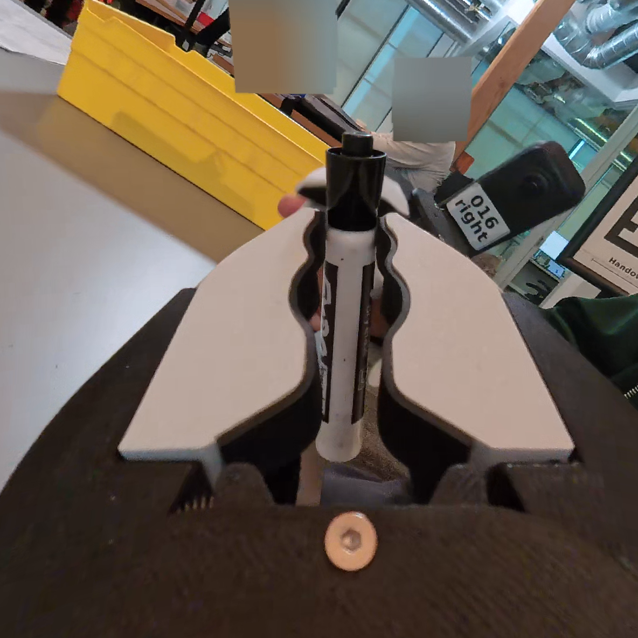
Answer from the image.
the depth at the dry-erase marker near x=342, y=344?

150 mm

Which is farther out, the point at x=343, y=450 or the point at x=84, y=274?

the point at x=84, y=274

What's the depth to the yellow bin near x=177, y=115?

430 mm

In this picture, how far from the camera is the point at x=324, y=206?

186 mm

Distance of the point at x=605, y=44 from camera < 5000 mm? (Y/N)

Y

From this vantage point, how far off is the point at x=323, y=511?

58 mm

